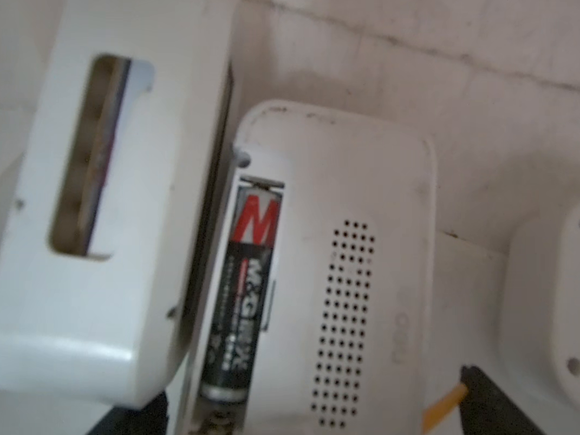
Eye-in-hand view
fingers to the white alarm clock at pixel (355, 249) how far
Answer:
About 4.1 cm
